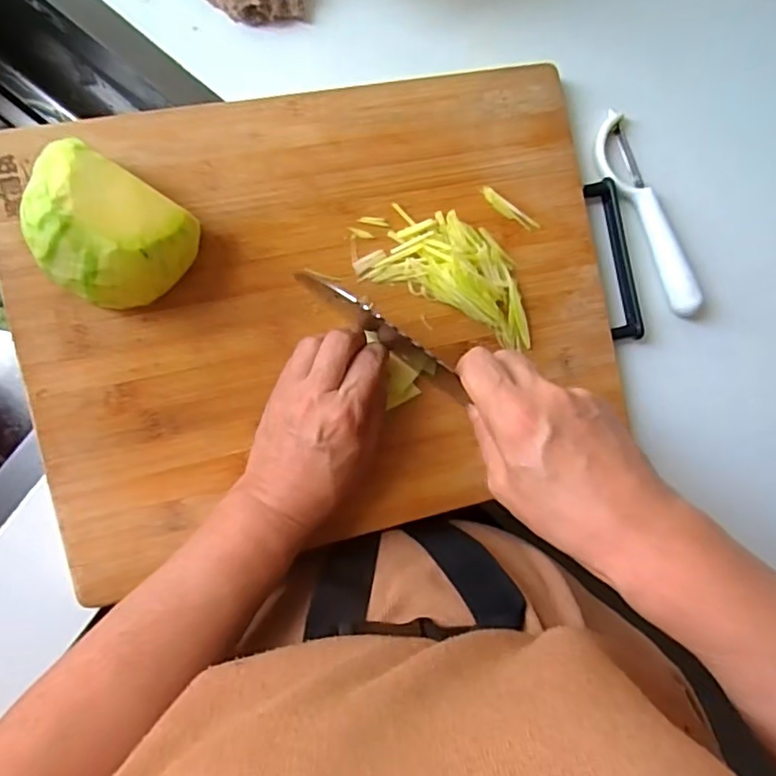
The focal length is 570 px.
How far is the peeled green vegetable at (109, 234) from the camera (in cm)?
32.4
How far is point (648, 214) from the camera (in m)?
0.425
